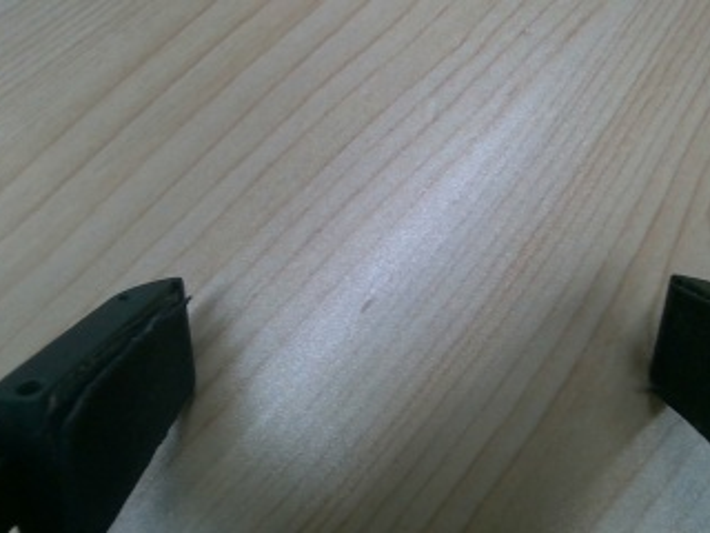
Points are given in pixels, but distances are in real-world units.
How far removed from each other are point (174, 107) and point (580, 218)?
99mm

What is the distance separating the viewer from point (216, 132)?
115mm

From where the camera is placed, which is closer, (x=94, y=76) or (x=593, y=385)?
(x=593, y=385)

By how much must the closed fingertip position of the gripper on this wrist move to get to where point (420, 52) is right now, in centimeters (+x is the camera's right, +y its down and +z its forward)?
(0.3, -6.1, 0.6)

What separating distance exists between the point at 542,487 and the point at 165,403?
7.0 centimetres

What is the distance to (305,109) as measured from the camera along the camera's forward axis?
11.6 cm

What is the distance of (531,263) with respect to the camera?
0.103m

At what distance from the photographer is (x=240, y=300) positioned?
10.3cm

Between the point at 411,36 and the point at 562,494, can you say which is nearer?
the point at 562,494

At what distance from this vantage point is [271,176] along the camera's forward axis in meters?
0.111

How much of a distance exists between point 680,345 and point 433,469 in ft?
0.160

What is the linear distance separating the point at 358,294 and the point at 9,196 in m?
0.084

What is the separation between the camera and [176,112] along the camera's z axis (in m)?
0.118

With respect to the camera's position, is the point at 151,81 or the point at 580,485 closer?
the point at 580,485

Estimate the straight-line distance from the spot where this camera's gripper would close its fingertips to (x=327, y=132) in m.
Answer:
0.044

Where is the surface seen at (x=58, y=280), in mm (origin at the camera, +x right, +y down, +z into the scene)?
(-65, 3, 107)

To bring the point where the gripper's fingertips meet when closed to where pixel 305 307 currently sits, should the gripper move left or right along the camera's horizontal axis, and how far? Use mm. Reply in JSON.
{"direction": "left", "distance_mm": 23}

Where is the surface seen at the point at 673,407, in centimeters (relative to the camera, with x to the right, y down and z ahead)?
(6.0, 2.6, 8.8)

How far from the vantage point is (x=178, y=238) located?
0.355ft

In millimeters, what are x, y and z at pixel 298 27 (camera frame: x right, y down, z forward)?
(-14, -61, 123)

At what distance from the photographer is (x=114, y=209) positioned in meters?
0.111

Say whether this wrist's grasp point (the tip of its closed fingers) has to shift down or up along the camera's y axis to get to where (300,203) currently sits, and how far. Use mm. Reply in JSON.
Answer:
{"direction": "up", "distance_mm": 22}

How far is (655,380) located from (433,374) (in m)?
0.044

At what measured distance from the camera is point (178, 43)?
0.123 m

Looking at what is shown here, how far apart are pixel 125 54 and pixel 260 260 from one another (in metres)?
0.067
